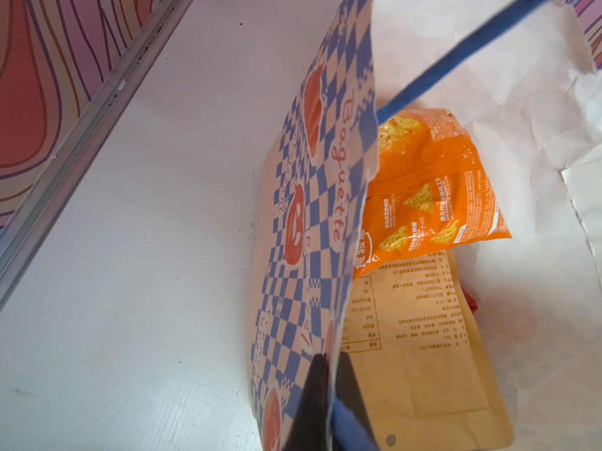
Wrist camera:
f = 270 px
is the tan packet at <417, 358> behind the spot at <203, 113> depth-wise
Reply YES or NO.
NO
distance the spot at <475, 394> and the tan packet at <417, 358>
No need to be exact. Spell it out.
two inches
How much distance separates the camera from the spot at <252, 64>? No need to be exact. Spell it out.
fifteen inches
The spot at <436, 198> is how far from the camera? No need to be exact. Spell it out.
seven inches
